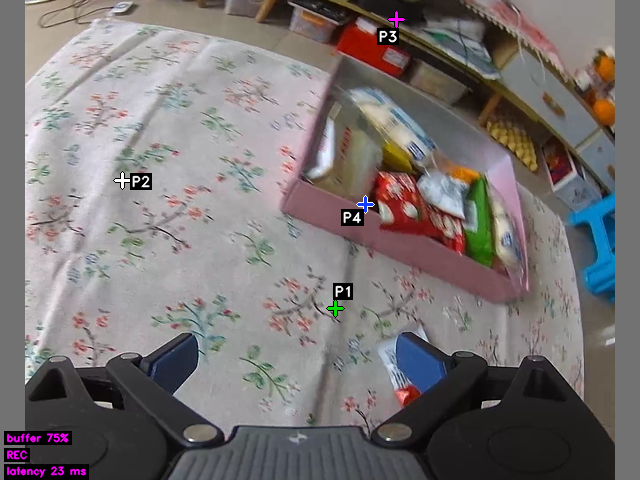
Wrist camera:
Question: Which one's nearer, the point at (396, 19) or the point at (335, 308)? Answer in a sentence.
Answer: The point at (335, 308) is closer to the camera.

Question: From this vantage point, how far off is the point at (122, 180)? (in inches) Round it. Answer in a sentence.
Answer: The depth is 9 inches.

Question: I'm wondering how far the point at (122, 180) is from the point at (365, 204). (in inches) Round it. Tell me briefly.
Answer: Somewhere around 7 inches.

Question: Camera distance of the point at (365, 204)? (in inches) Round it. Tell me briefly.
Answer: Around 10 inches.

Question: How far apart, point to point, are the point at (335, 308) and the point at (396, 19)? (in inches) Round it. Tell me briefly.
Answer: About 36 inches.

